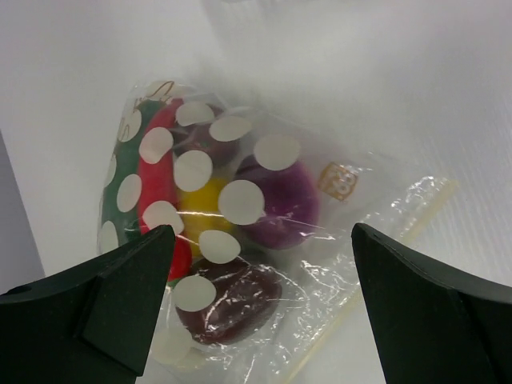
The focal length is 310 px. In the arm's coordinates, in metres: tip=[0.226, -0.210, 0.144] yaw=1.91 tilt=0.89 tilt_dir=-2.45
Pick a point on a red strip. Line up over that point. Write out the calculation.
Red strip: at (156, 172)
Going straight down, the gripper lands at: (295, 219)
Offset right in the picture ≈ -0.097 m
Offset up in the picture ≈ 0.030 m
Picture right, in the arm's axes = (cos(yaw), sin(yaw)) = (cos(1.91), sin(1.91)) = (-0.333, 0.943)
Picture up, in the arm's axes = (-sin(yaw), cos(yaw)) = (-0.943, -0.333)
Move = offset right · picture right + offset up · picture up = -0.097 · (-0.333, 0.943) + 0.030 · (-0.943, -0.333) = (0.004, -0.101) m
Goal = tip + move = (0.226, -0.210) + (0.004, -0.101) = (0.230, -0.311) m
Length of the move = √(0.004² + (-0.101)²) = 0.101 m
Lined up already (within 0.02 m)? 0.101 ≥ 0.02, so no
